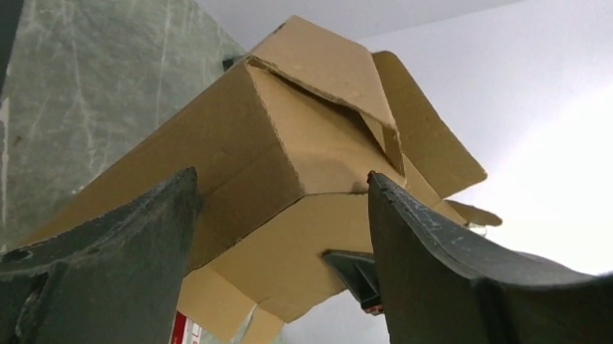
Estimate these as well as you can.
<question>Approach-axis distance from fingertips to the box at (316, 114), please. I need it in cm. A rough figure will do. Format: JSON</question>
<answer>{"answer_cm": 5}</answer>
